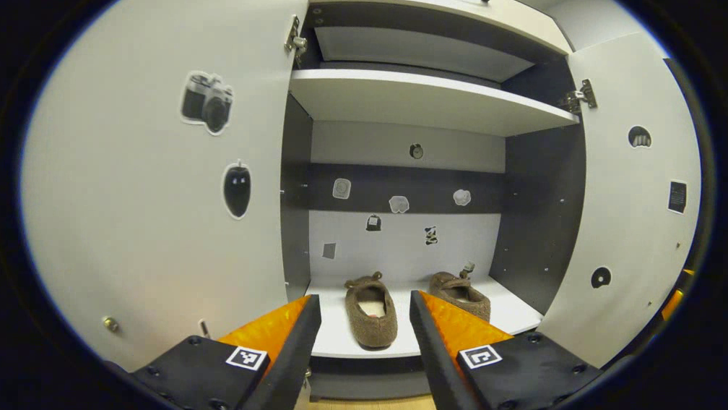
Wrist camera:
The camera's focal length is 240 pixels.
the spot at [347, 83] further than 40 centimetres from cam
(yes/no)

No

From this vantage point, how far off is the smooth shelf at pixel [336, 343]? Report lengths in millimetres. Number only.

334

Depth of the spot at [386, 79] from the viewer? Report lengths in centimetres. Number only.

26.1

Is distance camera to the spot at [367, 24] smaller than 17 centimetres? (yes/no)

No

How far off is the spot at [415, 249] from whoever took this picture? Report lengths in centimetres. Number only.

55.6

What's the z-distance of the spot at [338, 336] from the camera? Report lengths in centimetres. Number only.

35.7

